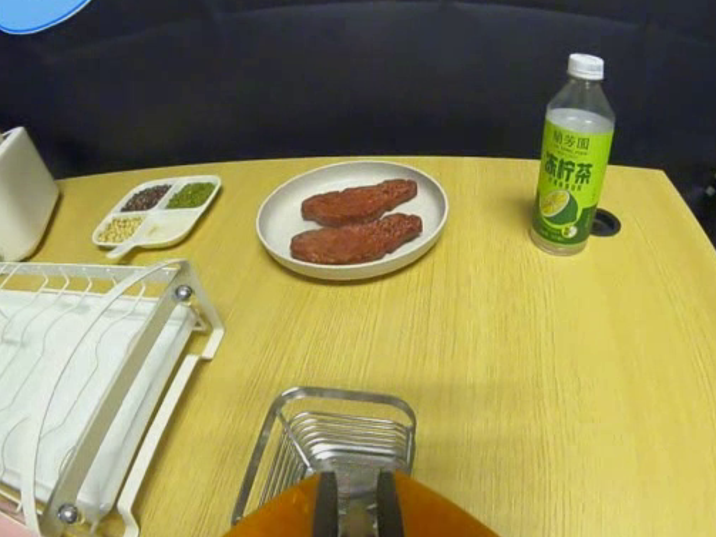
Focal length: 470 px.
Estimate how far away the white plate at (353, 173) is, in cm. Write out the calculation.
Real size ≈ 19.6 cm
Edges: (256, 220), (444, 220)
Apparent size = 444 − 256 = 188 px
Distance = focal length × real size / apparent size = 470 × 19.6 / 188 = 49.0 cm
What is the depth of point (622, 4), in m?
0.465
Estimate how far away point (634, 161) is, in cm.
67.1
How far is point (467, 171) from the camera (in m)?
0.541
